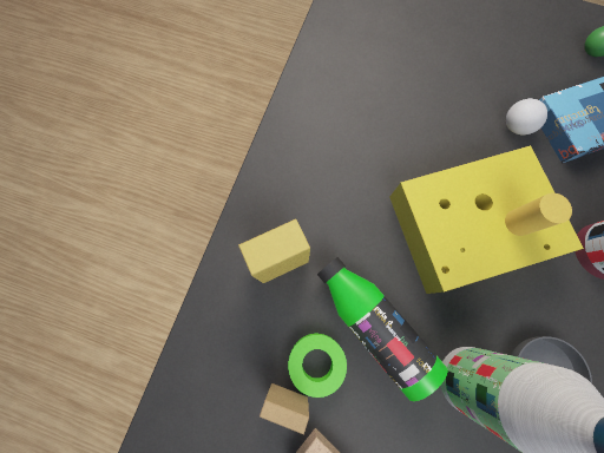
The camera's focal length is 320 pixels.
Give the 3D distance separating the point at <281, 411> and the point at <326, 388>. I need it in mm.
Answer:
65 mm
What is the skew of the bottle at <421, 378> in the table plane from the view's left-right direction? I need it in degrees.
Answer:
50 degrees
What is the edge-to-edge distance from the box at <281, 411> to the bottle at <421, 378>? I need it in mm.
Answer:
79 mm
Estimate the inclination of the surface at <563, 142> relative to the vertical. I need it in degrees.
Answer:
1 degree
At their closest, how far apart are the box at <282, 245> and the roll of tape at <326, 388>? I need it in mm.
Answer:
73 mm
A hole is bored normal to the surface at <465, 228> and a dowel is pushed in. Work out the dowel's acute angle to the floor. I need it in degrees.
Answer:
90 degrees
